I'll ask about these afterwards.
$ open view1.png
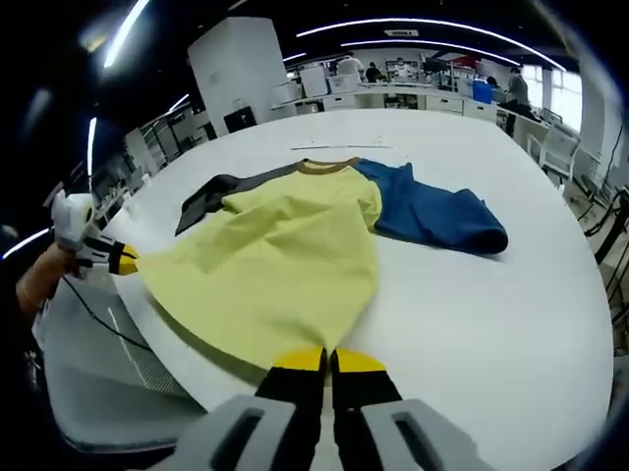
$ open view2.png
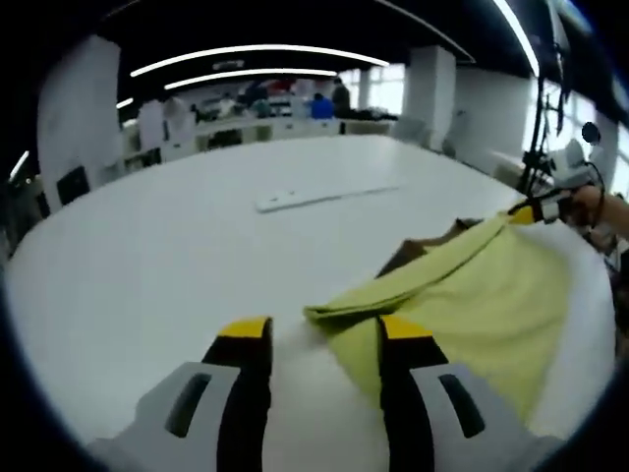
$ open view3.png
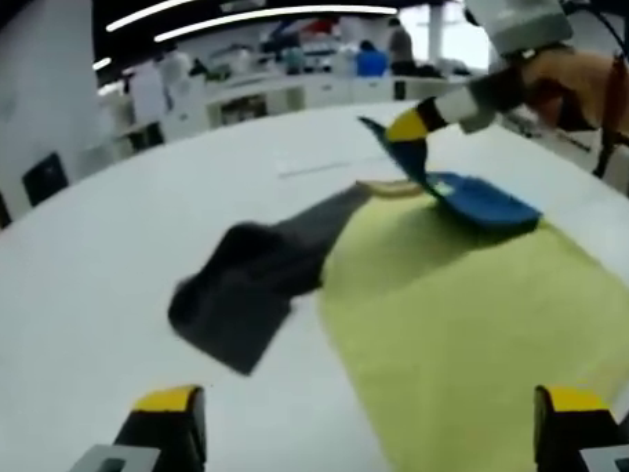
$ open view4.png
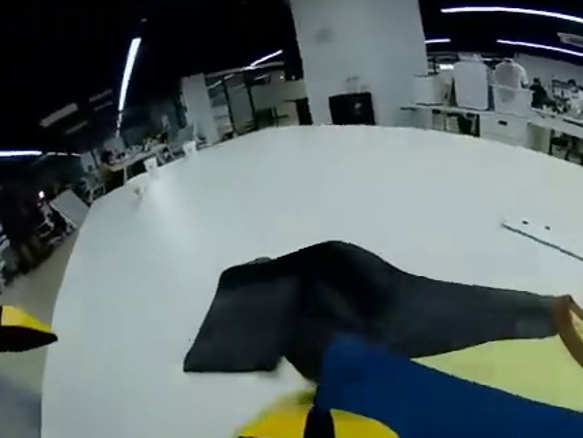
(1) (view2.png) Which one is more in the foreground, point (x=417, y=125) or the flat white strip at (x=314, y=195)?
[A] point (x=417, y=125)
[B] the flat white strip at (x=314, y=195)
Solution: [B]
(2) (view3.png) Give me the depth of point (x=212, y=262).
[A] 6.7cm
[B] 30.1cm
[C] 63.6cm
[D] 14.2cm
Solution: [B]
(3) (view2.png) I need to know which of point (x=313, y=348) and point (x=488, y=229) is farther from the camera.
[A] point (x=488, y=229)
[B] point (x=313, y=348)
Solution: [A]
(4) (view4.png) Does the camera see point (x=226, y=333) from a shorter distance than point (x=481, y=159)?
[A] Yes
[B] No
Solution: [A]
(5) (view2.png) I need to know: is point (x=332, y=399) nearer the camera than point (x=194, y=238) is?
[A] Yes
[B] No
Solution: [A]
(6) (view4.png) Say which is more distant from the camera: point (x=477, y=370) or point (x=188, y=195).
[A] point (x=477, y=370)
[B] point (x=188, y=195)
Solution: [B]
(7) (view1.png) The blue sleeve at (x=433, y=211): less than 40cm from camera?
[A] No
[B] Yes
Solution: [B]
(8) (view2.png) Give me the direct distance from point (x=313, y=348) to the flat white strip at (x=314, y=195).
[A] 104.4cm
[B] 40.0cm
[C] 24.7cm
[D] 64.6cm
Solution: [C]
